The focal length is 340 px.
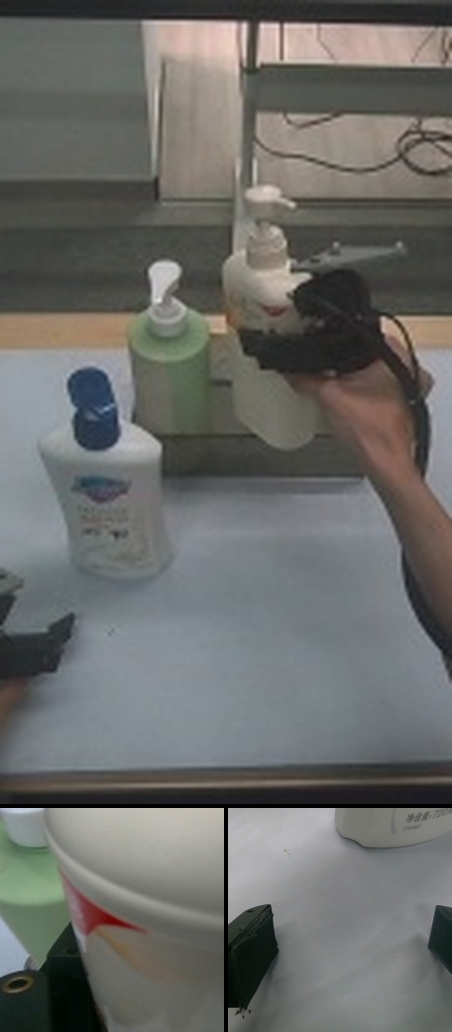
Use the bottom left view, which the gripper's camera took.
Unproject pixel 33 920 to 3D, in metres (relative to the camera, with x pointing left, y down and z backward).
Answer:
(0.032, 0.000, -0.155)

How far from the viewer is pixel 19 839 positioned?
5.97 inches

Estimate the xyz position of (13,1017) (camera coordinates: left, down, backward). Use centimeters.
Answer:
(1.7, 1.7, -6.7)

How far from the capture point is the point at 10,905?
151 millimetres

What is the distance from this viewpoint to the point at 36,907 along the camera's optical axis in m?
0.15

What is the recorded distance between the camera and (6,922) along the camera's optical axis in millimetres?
171

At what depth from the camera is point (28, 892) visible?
0.483 feet

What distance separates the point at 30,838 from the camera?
0.15m

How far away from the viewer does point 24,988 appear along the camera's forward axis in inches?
2.90

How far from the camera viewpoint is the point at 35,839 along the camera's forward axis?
0.15 m

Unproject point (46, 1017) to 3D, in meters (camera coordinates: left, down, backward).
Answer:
(0.011, 0.017, -0.066)

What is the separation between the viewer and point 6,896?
5.90 inches
